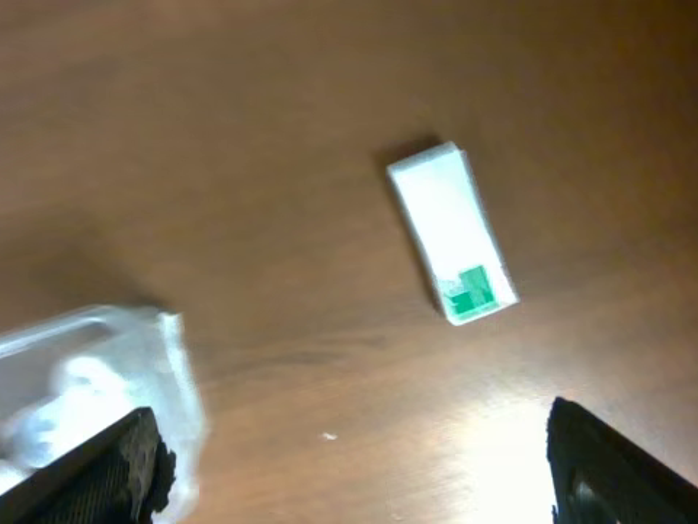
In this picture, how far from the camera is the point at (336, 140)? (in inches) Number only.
14.3

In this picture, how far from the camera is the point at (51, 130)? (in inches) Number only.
13.7

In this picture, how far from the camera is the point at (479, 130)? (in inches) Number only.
14.6

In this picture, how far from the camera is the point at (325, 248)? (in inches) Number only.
14.4

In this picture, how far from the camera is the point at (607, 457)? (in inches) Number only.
2.9

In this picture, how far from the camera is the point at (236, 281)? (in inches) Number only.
14.3

